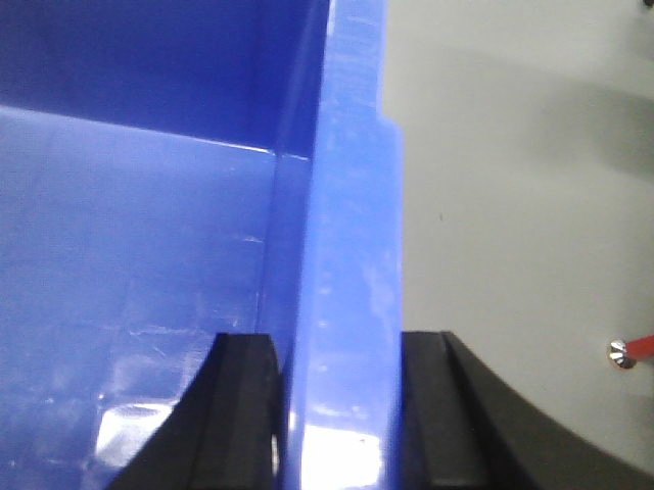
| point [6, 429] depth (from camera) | 20.8 cm |
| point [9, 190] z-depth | 28.9 cm |
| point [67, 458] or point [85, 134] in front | point [67, 458] |
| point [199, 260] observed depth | 28.3 cm |
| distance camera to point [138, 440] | 24.3 cm |
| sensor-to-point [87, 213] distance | 29.1 cm |
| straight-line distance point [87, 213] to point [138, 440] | 12.9 cm |
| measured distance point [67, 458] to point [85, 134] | 18.4 cm |
